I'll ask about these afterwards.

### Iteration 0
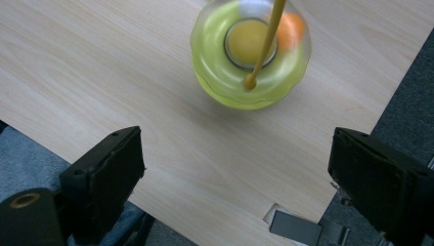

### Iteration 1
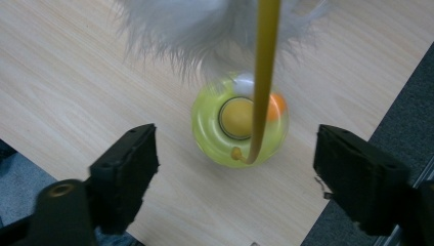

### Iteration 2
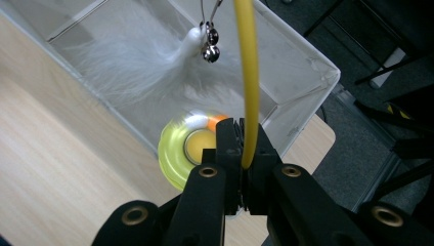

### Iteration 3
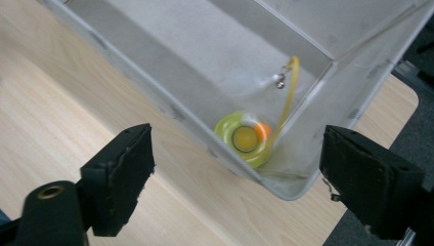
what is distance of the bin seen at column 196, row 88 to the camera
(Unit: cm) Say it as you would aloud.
thirty-eight centimetres
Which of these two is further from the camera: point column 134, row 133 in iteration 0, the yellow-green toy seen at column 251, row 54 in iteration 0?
the yellow-green toy seen at column 251, row 54 in iteration 0
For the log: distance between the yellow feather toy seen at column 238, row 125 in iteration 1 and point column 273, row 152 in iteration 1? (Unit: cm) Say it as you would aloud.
four centimetres
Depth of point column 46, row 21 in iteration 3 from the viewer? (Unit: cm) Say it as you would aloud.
forty-one centimetres
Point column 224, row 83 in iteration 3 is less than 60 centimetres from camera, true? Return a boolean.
true
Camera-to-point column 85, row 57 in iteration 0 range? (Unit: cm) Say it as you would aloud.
twenty-one centimetres
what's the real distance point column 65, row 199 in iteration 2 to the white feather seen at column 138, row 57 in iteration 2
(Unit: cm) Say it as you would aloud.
thirty-two centimetres
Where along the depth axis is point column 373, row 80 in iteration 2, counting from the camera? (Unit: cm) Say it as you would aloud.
one hundred thirty-four centimetres
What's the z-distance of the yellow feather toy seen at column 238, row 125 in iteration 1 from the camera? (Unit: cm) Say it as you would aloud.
eighteen centimetres
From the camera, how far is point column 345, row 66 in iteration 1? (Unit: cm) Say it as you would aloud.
twenty-five centimetres
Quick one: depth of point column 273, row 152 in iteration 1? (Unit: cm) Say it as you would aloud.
nineteen centimetres
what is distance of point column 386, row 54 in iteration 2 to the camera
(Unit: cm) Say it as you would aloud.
one hundred forty-two centimetres
